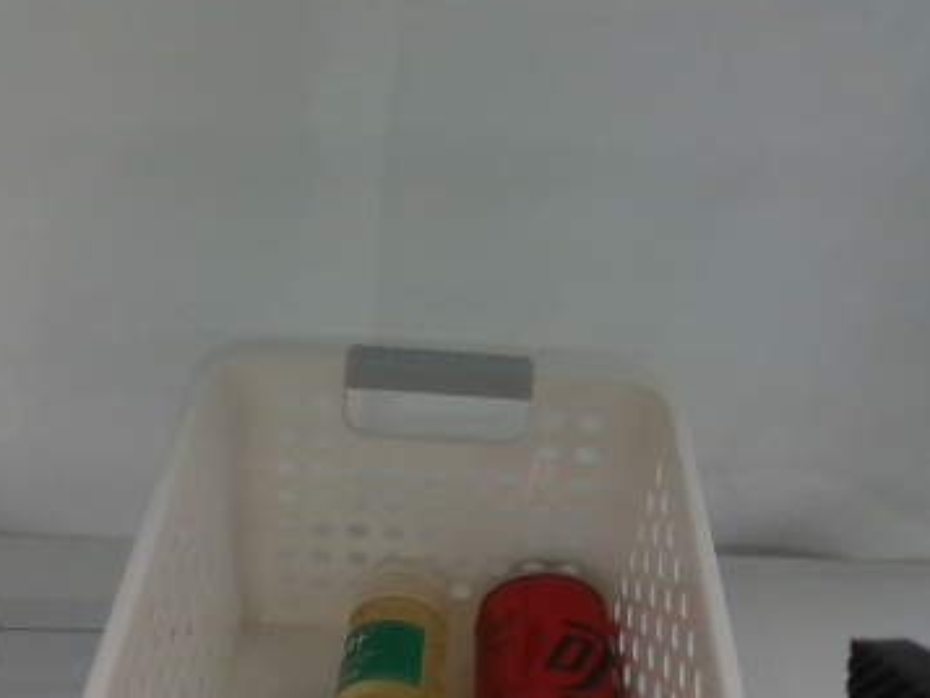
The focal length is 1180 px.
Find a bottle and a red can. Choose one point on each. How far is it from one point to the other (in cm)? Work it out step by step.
Bottle: pixel (402, 678), depth: about 44.0 cm
Red can: pixel (545, 665), depth: about 44.3 cm
Gap in the image plane: about 5.4 cm
Depth gap = 44.3 - 44.0 = 0.3 cm
Total distance = sqrt(gap in the image plane^2 + depth gap^2) = sqrt(5.4^2 + 0.3^2) = 5.4 cm
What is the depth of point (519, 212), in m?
0.458
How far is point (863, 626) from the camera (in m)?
0.529
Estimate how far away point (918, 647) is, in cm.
10.3
